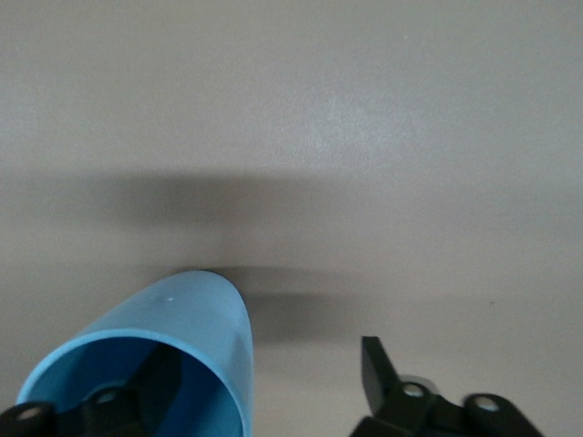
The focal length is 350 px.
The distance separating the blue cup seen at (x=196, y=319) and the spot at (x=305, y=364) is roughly 10.8 cm.
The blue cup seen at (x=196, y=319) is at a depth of 13.8 cm.
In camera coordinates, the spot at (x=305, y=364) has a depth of 22.1 cm.
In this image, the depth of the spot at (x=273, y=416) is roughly 22.6 cm.
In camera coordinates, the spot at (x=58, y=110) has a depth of 19.4 cm.
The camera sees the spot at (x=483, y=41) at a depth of 19.3 cm.
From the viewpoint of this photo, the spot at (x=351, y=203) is 20.6 cm away.
